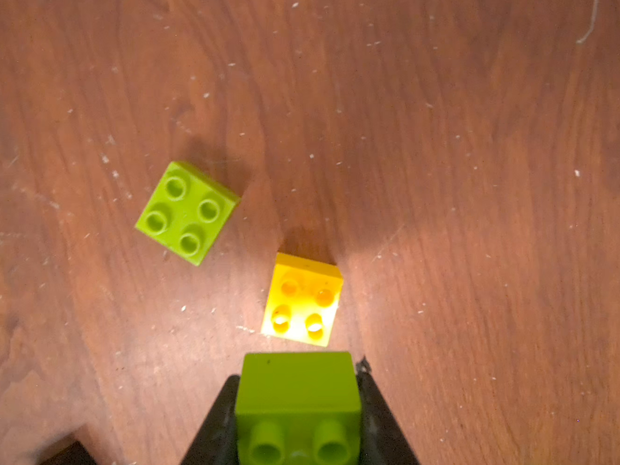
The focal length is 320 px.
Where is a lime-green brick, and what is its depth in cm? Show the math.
Position in the image: (191, 205)
Edges: (165, 246), (207, 177)
Size in the image = sqrt((207 - 165)^2 + (246 - 177)^2) = 81 px
Actual size: about 3.3 cm
Distance from the camera = focal length * actual size / size in the image = 320 * 3.3 / 81 = 13.0 cm
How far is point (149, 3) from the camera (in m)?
0.138
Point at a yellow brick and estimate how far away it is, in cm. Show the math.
Position in the image: (306, 283)
Edges: (269, 292), (337, 307)
Size in the image = sqrt((337 - 269)^2 + (307 - 292)^2) = 70 px
Actual size: about 3.1 cm
Distance from the camera = focal length * actual size / size in the image = 320 * 3.1 / 70 = 14.2 cm
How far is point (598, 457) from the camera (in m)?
0.186
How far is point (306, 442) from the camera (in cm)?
7.5
